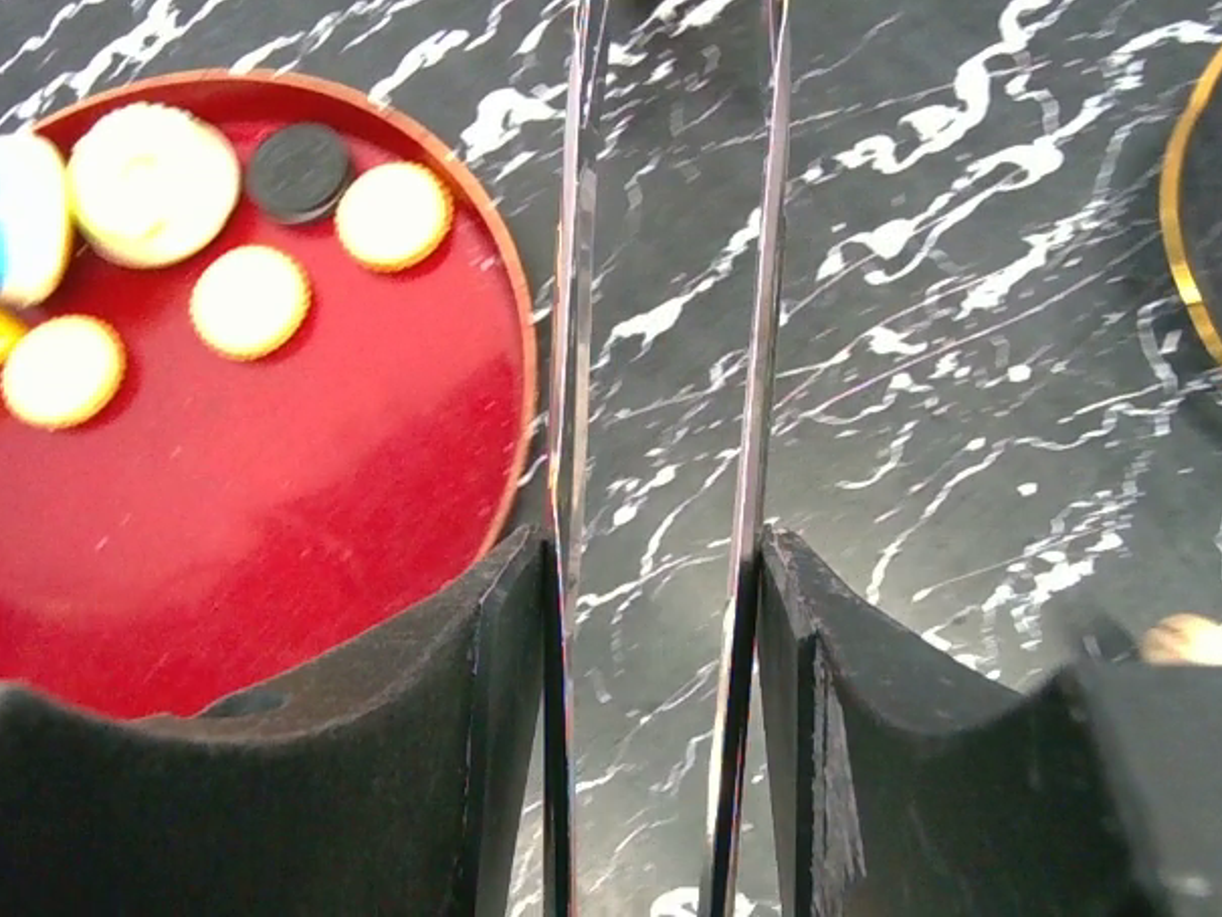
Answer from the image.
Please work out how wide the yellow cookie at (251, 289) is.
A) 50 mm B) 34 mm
A
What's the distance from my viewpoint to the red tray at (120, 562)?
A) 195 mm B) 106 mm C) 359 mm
C
